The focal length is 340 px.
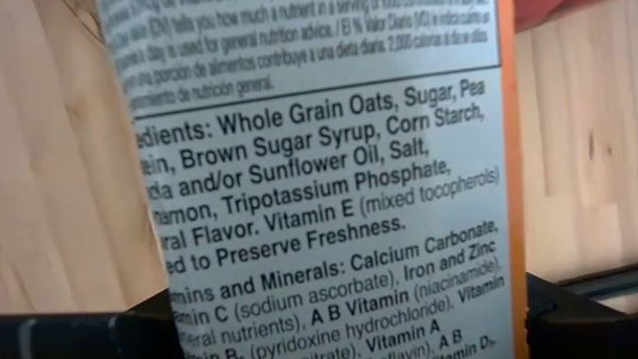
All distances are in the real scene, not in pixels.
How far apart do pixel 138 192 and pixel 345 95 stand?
0.319 meters

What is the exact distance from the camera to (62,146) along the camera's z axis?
1.021 ft

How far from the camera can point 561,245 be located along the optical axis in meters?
0.355

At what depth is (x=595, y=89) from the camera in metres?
0.340

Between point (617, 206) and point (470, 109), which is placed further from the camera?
point (617, 206)

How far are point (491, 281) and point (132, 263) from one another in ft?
1.131

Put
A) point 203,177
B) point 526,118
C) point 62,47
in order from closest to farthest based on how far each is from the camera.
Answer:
1. point 203,177
2. point 62,47
3. point 526,118

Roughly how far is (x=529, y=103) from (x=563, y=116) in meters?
0.039

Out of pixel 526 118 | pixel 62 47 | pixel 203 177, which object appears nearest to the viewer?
pixel 203 177

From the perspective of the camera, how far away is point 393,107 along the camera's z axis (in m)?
0.054

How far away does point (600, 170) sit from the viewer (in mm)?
348

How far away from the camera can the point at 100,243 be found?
0.322 metres

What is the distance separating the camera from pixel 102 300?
0.327 m

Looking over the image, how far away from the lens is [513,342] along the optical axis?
0.061 metres

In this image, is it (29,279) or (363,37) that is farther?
(29,279)

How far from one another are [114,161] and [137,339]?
0.326m

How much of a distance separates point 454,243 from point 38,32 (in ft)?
1.275

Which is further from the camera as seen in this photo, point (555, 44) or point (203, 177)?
point (555, 44)

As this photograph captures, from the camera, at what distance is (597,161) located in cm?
34.7

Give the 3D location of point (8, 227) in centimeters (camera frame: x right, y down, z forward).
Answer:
(-28.8, 4.5, 31.5)

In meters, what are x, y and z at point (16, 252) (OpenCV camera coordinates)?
(-0.284, 0.069, 0.318)

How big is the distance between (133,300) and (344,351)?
13.48 inches

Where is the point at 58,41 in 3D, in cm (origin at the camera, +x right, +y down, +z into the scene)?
(-23.1, -12.2, 30.2)
